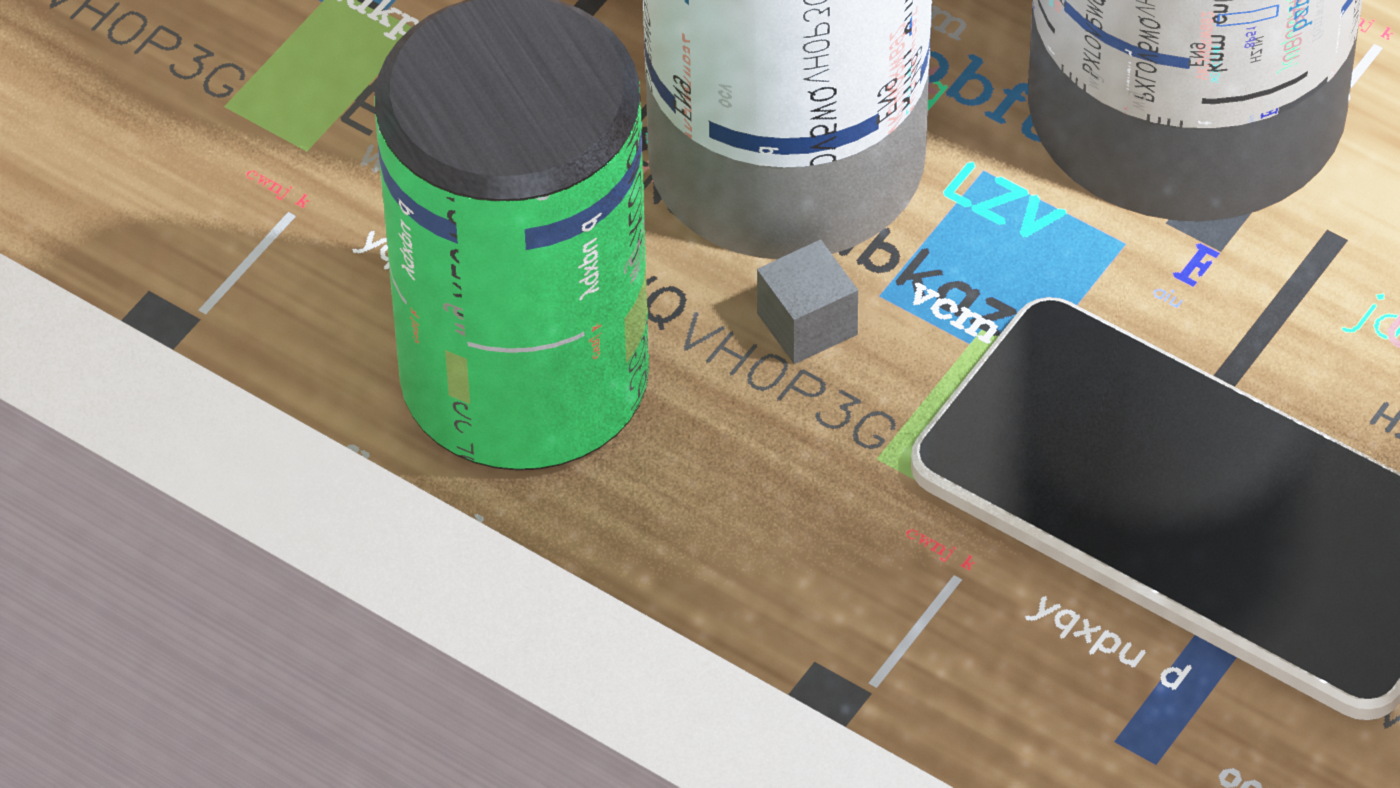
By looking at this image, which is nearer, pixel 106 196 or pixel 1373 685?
pixel 1373 685

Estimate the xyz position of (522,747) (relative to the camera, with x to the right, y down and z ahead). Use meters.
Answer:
(-0.024, 0.048, 0.760)

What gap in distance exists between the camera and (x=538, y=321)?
141.6 centimetres

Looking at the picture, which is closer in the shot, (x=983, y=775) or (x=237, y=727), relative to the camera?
(x=237, y=727)

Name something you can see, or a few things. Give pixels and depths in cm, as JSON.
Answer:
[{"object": "block", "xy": [807, 301], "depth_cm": 147.9}, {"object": "can", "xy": [515, 230], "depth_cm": 138.5}]

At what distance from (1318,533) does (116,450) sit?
714mm

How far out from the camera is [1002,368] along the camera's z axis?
147.9cm

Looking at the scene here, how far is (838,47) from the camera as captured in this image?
1.444 metres

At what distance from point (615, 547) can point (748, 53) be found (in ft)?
0.435

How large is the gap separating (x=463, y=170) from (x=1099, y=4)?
190mm

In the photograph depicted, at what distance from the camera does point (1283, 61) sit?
1471 mm

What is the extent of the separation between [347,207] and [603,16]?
3.78 inches

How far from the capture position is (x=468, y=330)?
142.1 centimetres

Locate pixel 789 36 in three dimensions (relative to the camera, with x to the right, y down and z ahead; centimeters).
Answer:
(2.3, -9.1, 143.7)

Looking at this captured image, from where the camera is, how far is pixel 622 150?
138.6 cm

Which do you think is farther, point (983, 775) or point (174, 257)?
point (174, 257)

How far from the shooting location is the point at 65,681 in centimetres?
83.5

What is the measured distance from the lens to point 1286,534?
1447 mm
